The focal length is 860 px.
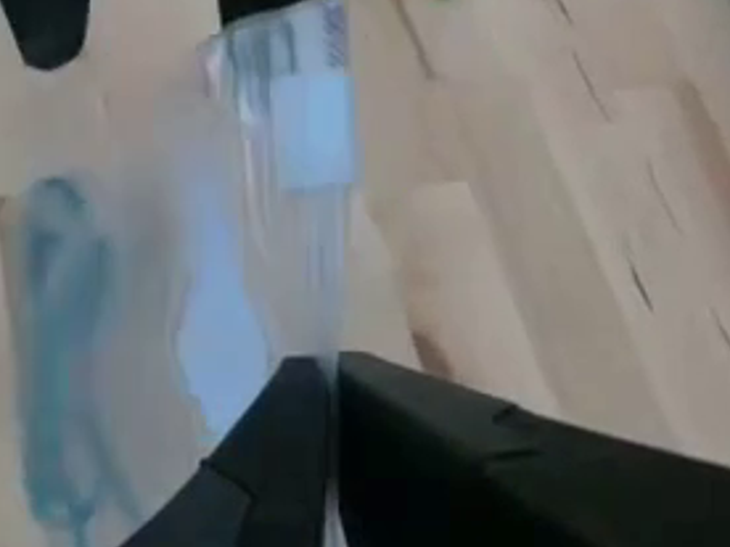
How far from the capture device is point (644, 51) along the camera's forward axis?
15.91 inches

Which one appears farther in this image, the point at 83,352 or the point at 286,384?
the point at 83,352

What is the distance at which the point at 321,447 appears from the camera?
79 mm

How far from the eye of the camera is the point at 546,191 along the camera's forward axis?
35.2 centimetres

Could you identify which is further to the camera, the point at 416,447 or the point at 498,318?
the point at 498,318

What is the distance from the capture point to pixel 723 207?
381mm

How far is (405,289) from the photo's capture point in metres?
0.311

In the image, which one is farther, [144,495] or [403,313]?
[403,313]

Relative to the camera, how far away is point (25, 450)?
243 mm

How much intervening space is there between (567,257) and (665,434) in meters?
0.072

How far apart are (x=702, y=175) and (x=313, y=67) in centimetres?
29.6

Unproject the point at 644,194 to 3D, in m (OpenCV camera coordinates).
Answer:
(0.112, -0.033, 0.369)

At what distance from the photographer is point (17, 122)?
282 mm

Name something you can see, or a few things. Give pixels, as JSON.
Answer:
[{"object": "bag", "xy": [189, 299]}]

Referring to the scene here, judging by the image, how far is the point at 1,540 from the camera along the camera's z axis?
23.2 cm

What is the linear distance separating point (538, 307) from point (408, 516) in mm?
267

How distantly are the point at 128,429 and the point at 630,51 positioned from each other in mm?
281

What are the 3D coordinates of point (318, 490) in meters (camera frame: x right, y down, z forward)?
(-0.004, 0.018, 0.072)
